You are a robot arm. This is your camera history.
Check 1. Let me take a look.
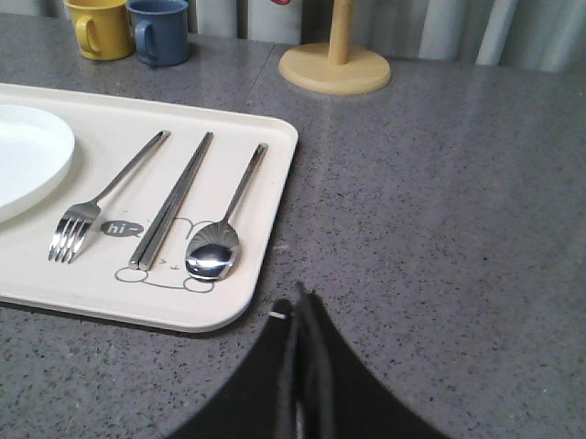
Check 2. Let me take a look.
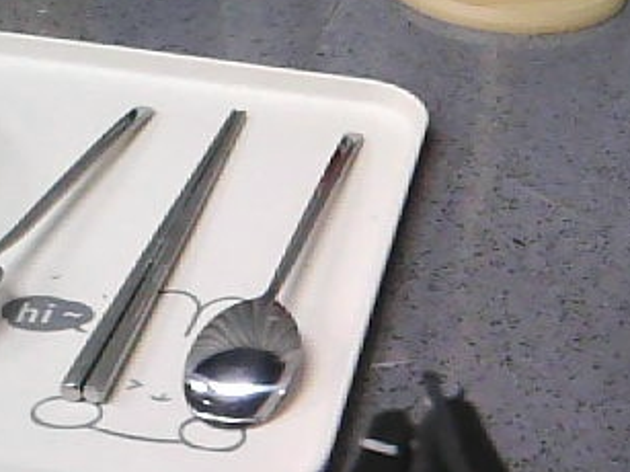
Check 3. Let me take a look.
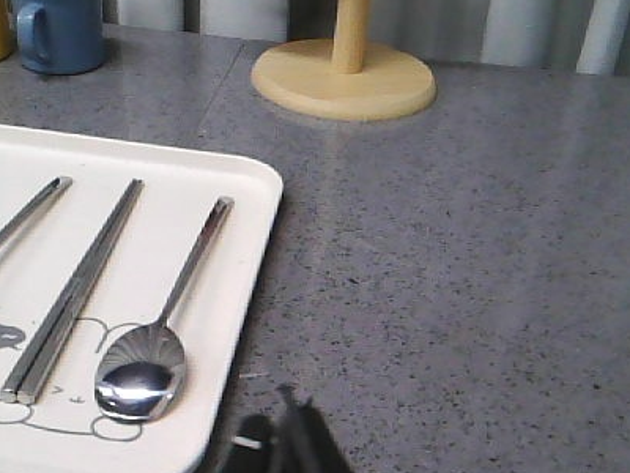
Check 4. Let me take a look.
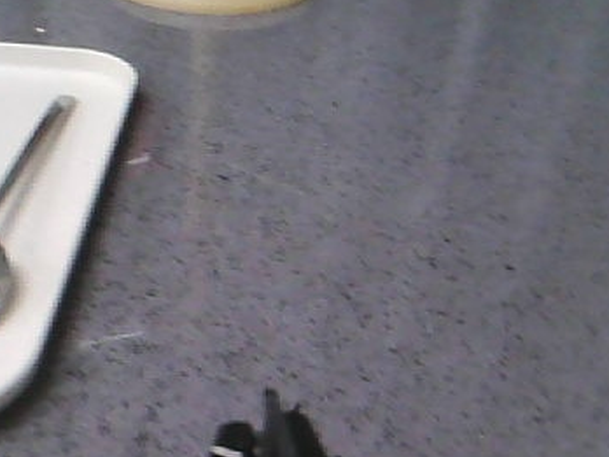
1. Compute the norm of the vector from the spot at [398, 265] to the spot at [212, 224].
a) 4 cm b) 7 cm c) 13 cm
b)
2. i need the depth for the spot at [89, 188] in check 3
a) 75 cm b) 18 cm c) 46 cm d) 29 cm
c)
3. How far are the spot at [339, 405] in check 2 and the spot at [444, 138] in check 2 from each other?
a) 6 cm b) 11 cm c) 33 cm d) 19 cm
d)
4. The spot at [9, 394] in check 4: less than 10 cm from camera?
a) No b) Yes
a)
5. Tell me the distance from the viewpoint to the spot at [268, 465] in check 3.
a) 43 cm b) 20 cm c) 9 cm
c)
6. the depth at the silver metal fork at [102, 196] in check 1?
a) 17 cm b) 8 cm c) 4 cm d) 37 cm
d)
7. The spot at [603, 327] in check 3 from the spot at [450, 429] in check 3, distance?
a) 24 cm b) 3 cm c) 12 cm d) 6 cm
c)
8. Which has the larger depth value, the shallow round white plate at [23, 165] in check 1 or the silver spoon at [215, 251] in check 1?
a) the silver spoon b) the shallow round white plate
b)
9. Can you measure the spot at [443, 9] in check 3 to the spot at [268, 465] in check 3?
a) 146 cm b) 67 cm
b)
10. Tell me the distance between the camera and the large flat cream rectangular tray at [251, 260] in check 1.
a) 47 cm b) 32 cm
b)
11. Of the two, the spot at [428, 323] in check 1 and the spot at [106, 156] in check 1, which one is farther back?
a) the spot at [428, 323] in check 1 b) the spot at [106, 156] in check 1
b)
